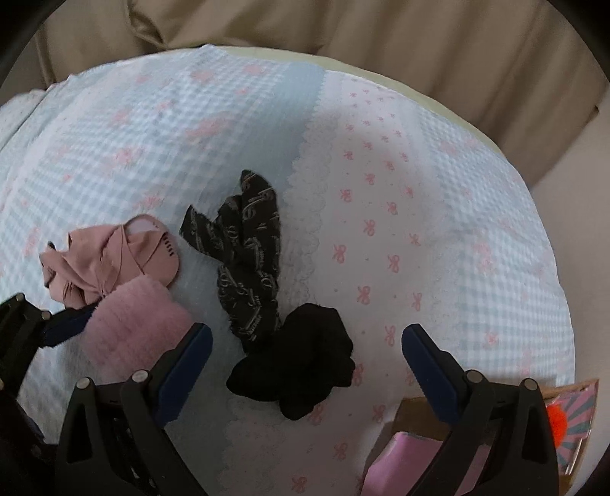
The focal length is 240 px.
Input: which one is more distant point x=500, y=260 or the black patterned cloth at x=248, y=252
Output: point x=500, y=260
Input: how far behind point x=421, y=334, depth-wise, is point x=319, y=68? A rough figure will do.
Output: approx. 25 cm
Input: How far is the box at x=416, y=416 from where the picture was taken? A rough figure will do.
Output: approx. 12 cm
Input: Distance of point x=351, y=348 from the lens? A rough figure will do.
Output: approx. 14 cm
